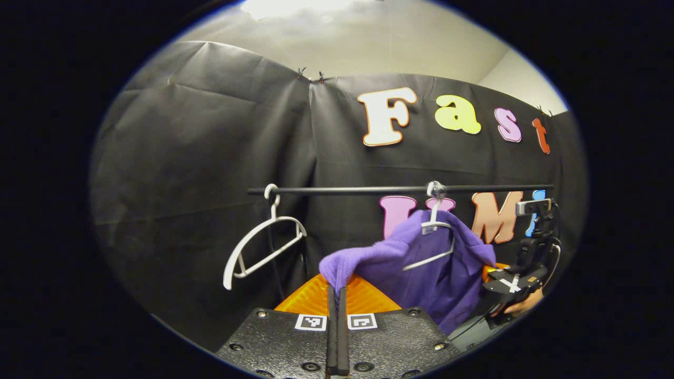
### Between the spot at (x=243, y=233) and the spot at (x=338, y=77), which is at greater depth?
spot at (x=338, y=77)

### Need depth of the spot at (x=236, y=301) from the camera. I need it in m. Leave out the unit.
0.360

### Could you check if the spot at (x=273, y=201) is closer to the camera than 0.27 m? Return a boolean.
False

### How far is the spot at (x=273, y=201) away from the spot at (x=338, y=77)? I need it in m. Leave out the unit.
0.911

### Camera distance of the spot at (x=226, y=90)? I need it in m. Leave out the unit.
0.365

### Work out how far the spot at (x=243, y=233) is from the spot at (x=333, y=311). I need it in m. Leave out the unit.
0.440

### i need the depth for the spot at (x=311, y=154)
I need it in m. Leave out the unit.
0.724

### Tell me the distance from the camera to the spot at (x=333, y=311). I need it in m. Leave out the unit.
0.071

